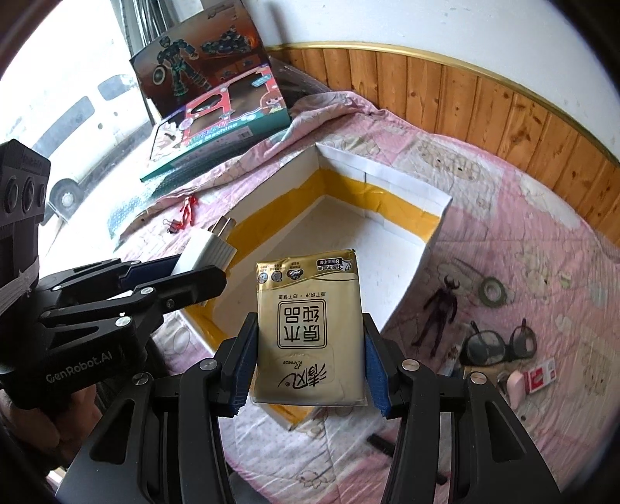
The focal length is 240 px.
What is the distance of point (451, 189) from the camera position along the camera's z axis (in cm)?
40.5

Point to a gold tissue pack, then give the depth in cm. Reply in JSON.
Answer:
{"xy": [310, 330], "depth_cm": 10.2}

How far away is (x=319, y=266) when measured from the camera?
0.11 meters

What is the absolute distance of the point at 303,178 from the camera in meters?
0.36

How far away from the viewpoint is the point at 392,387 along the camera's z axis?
6.7 cm

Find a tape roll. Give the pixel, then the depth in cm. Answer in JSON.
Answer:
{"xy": [493, 291], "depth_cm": 28.1}

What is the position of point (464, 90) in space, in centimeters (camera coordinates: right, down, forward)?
(35.3, -37.6, 34.6)

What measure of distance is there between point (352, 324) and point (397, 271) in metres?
0.26

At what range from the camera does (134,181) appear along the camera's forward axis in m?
0.58

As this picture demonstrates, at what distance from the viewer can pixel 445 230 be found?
359 mm

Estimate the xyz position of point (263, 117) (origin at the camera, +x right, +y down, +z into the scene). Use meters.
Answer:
(-0.108, -0.347, 0.510)

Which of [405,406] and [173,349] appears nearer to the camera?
[405,406]

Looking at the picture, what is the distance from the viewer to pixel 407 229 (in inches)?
13.72

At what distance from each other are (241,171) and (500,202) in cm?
57.1

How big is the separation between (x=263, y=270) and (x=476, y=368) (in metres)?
0.31

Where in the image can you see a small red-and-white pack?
[541,375]

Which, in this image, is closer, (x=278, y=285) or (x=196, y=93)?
(x=278, y=285)

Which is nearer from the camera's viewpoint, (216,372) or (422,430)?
(422,430)

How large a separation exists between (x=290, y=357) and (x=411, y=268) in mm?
289

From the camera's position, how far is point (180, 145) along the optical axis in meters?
0.55
